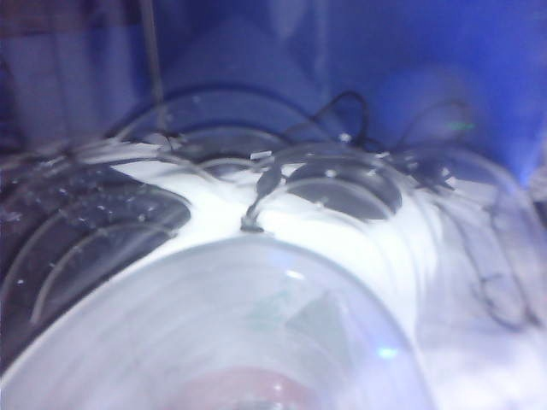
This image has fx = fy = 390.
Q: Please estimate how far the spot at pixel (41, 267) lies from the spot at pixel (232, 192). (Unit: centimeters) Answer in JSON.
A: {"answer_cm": 17.2}
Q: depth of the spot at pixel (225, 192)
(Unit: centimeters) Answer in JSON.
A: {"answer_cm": 36.4}
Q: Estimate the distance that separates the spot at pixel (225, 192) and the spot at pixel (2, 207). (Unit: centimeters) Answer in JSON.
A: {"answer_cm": 17.0}
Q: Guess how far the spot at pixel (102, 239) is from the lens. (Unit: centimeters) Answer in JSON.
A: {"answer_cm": 26.1}
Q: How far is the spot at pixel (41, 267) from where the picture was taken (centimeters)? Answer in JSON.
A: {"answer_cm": 23.0}
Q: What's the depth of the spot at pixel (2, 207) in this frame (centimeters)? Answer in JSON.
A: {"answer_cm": 26.8}
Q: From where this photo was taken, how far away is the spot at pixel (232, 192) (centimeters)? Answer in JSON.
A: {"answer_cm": 36.5}
